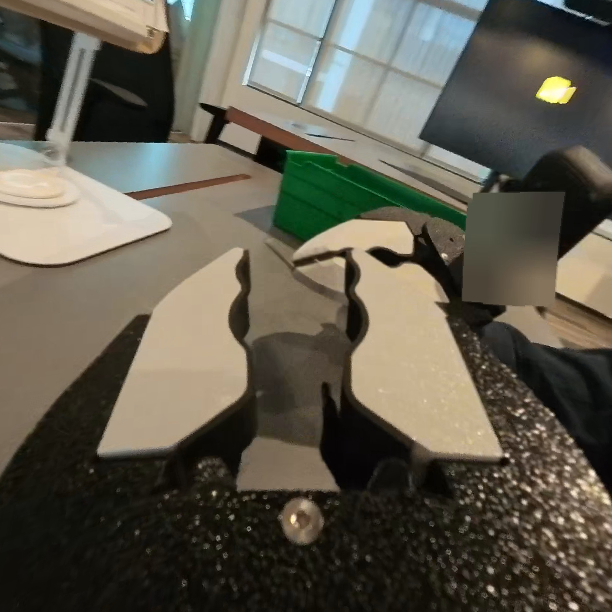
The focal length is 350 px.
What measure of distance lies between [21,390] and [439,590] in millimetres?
197

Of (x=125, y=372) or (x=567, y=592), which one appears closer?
(x=567, y=592)

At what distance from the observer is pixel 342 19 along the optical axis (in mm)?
3506

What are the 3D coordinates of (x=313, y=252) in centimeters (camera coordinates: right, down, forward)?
(0.3, -2.9, 18.3)

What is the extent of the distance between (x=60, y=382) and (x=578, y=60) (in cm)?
315.6

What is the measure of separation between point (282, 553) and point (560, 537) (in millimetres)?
41

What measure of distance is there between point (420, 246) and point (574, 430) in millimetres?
206

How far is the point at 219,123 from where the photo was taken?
1220mm

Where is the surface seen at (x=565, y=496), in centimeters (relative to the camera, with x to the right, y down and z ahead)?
(4.1, 3.0, 6.0)

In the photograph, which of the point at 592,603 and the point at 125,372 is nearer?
the point at 592,603

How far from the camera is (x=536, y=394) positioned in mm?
304

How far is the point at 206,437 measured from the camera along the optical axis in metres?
0.067

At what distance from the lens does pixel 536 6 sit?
2089mm

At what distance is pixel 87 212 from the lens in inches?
12.58

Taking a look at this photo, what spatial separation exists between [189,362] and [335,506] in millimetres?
43

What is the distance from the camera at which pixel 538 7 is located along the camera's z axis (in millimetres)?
2089

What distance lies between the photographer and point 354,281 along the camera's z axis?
0.109 m

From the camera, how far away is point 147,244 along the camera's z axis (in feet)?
1.054

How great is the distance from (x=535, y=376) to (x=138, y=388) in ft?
1.068

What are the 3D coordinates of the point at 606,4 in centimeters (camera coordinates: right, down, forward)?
(174.5, -176.6, 194.0)
